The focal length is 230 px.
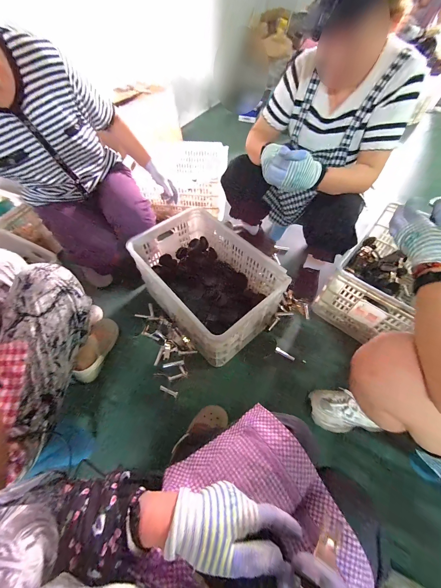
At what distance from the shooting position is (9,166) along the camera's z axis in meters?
0.77

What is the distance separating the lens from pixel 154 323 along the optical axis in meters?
0.94

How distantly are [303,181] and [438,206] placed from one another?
31.8 cm

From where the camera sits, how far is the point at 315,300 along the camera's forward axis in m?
1.03

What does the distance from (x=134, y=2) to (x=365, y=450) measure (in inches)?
106.03

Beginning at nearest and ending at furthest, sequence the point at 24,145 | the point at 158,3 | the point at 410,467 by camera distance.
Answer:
the point at 410,467, the point at 24,145, the point at 158,3

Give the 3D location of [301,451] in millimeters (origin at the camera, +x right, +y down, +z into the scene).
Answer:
(138, 268, 385)

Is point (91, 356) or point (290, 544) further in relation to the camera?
point (91, 356)

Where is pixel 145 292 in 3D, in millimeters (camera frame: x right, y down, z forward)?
(-369, -5, 1106)

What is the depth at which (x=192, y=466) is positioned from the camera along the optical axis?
41.4 cm

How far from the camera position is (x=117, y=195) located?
92.2cm

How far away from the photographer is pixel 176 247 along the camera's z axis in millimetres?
1065

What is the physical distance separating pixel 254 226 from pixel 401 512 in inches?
45.70

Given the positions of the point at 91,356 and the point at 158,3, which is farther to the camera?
the point at 158,3

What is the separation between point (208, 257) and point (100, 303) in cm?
56.1

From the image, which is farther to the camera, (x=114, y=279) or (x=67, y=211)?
(x=114, y=279)

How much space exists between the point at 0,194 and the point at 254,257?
1156mm

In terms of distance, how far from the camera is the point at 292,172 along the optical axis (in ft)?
2.02

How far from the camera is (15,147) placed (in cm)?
74.5

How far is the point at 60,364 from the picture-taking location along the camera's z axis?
559mm

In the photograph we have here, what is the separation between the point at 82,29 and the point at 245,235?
1.52 m

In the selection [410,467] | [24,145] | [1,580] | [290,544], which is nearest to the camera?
[1,580]

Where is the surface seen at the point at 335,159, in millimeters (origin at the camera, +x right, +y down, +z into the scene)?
(399, -466, 782)
